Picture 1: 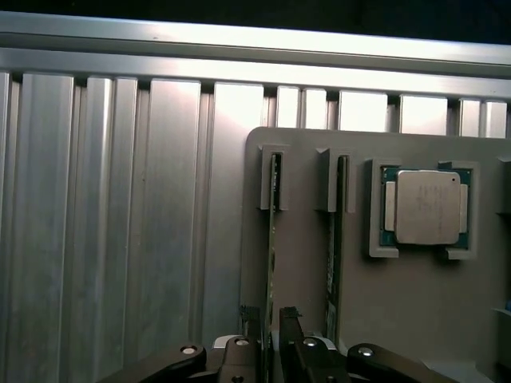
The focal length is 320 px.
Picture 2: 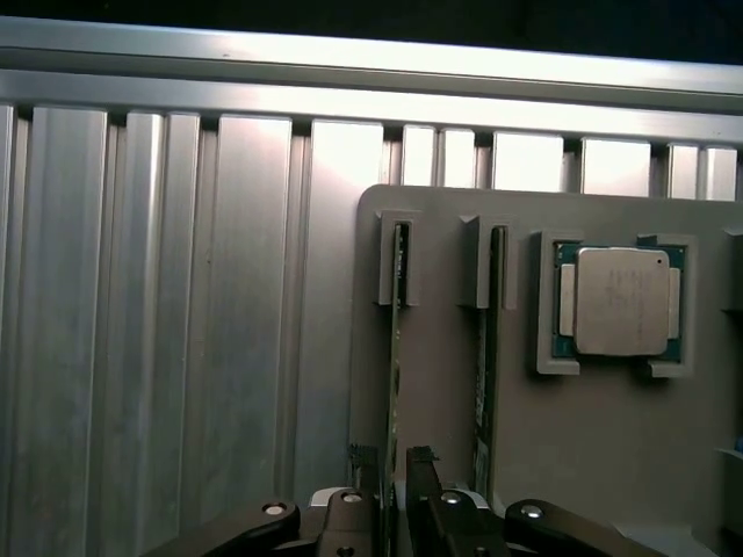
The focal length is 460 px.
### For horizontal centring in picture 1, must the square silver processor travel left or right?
left

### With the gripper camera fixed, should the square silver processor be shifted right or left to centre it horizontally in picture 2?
left

